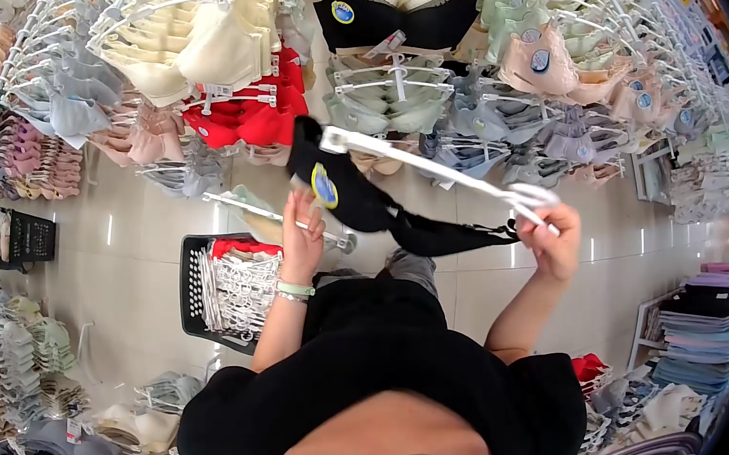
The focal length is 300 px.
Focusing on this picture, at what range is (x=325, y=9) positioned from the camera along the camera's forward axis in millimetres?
391

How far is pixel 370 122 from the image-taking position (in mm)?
701

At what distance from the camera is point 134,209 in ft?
4.489

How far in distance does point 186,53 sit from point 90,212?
1.724 m

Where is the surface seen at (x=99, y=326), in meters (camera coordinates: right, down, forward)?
(-1.658, 0.688, 1.251)

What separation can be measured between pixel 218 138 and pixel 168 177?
494 millimetres

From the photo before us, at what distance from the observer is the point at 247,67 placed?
1.422 feet

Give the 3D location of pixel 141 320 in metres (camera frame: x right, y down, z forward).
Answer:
(-1.348, 0.613, 1.382)

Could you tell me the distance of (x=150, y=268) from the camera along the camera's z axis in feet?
4.524

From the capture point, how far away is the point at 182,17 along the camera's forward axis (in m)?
0.369

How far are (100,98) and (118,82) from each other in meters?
0.076

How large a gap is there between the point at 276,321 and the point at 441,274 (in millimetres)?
1130

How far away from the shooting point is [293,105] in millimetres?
755

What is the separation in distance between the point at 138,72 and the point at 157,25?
0.119 meters

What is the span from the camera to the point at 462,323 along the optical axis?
146.6 cm

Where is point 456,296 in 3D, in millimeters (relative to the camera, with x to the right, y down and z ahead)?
(481, 354, 1453)

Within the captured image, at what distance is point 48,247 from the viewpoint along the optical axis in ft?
3.624

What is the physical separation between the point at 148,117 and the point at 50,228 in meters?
1.597
